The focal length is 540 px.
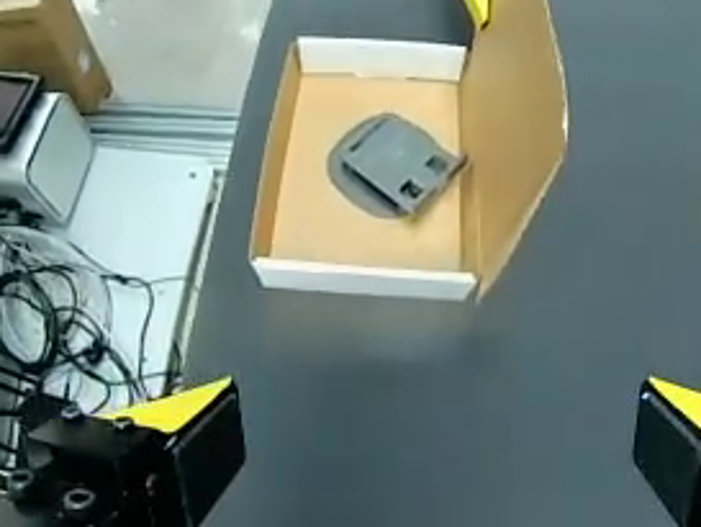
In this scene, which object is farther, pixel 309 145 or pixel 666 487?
pixel 309 145

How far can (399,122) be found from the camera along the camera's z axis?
0.41 metres

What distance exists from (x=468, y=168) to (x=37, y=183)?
960mm

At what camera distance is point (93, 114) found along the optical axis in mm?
1326

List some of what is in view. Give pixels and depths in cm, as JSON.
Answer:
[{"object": "box", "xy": [288, 183], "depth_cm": 40.2}]

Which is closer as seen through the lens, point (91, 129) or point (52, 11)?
point (52, 11)

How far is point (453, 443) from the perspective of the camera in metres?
0.33

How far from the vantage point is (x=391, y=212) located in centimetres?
38.7

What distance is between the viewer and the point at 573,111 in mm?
429

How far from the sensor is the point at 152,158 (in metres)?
1.21

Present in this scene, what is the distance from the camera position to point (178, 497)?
0.287ft

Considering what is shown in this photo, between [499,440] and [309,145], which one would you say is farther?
[309,145]

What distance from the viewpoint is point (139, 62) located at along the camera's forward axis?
1440mm

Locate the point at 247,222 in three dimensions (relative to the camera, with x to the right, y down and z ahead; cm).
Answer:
(-7.6, -2.9, 39.1)

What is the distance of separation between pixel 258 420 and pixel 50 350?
874 millimetres

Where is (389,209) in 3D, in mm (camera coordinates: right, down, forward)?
(28, -39, 388)

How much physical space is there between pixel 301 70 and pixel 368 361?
9.78 inches
